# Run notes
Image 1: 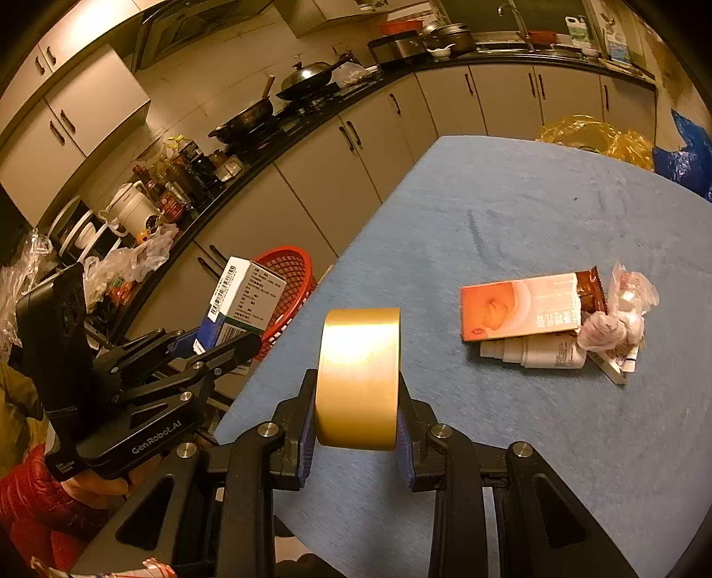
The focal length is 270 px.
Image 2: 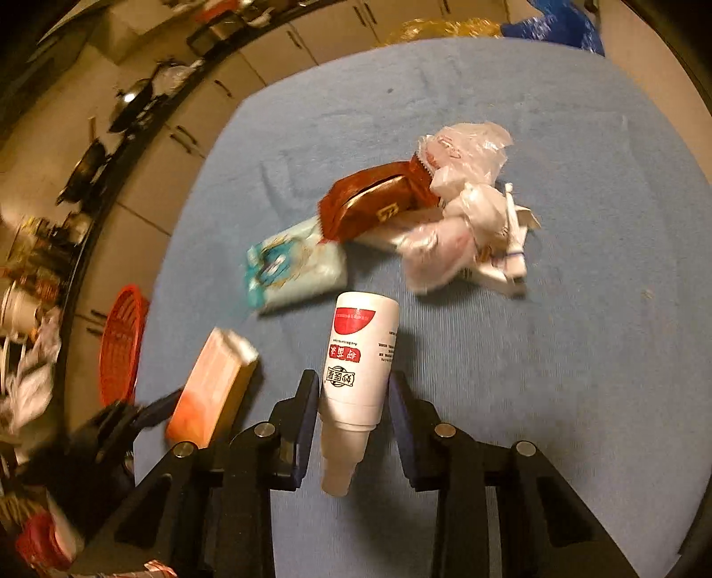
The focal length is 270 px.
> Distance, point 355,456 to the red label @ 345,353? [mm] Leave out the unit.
45
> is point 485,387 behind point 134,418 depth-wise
no
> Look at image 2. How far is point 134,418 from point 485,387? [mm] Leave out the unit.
244
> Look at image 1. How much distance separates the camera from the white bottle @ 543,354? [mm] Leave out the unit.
178
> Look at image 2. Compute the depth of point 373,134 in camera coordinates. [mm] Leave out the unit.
218
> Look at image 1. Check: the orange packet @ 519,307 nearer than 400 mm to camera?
yes
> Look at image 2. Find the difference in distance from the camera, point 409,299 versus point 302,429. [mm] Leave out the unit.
79
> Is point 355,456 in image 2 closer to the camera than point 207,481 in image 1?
no
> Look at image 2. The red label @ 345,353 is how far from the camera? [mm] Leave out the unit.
108
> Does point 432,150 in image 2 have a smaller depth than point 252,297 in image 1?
yes
